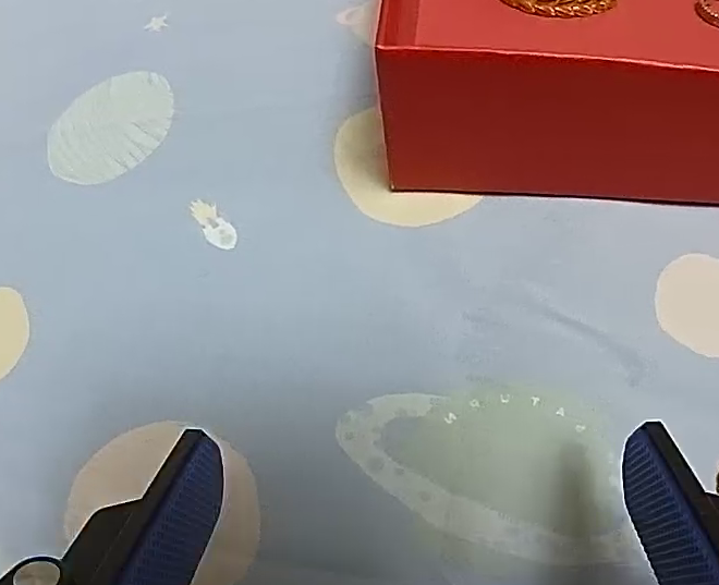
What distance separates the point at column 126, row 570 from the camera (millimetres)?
roughly 80 mm
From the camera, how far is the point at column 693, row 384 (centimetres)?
roughly 14.4 cm
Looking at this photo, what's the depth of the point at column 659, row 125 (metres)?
roughly 0.144 m
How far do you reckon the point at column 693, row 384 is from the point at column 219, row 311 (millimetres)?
roughly 117 mm
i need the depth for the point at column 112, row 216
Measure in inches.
roughly 7.4 in
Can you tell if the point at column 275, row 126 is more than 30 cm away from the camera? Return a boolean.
false
